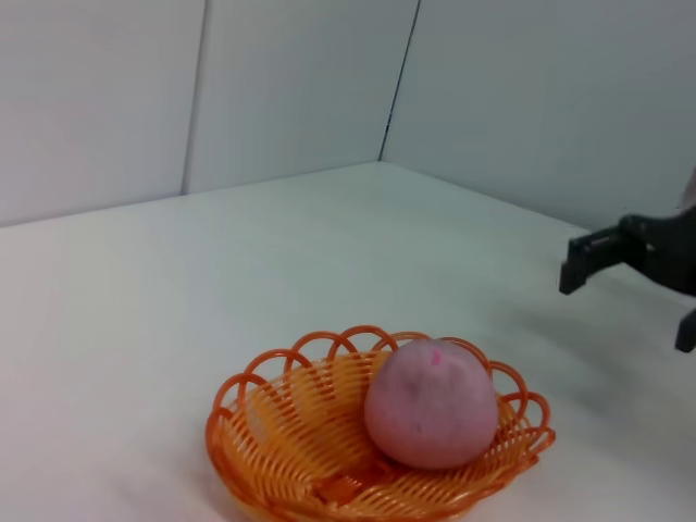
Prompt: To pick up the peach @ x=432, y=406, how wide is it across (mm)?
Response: That'd be about 61 mm.

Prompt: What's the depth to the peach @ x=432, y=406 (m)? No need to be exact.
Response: Maybe 0.29 m.

